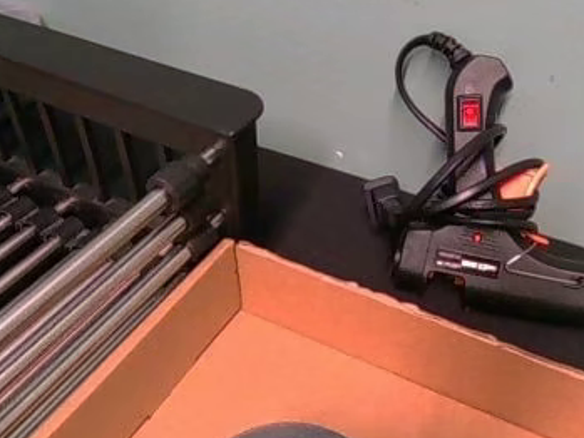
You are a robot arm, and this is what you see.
Is the spot at pixel (x=62, y=183) at a shallower depth than the spot at pixel (x=307, y=275)?
No

Roughly how far is the brown box @ (x=529, y=378) from the spot at pixel (x=553, y=320) in the actual scene (millimeters)? Leave out the unit.
63

Which one is deeper in the image, the brown box @ (x=529, y=378) or the spot at pixel (x=553, y=320)?
spot at pixel (x=553, y=320)

Looking at this photo, what's the depth of the spot at pixel (x=193, y=333) (millimeters)? Leave out the unit.
264

What depth does the camera see the spot at pixel (x=126, y=154) at (millimeters)? Leave out the unit.
296

